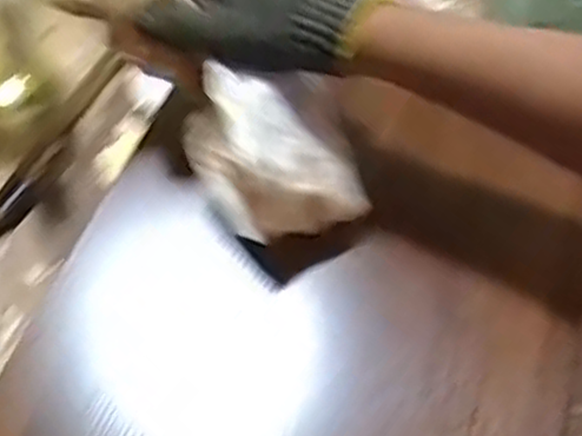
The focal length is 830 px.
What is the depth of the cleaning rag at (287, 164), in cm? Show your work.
Opposite edges: (185, 155), (351, 155)
Actual size ≈ 10.5 cm
Size in the image = 351 - 185 = 166 px
Distance = focal length · actual size / size in the image = 830 · 10.5 / 166 = 52.5 cm
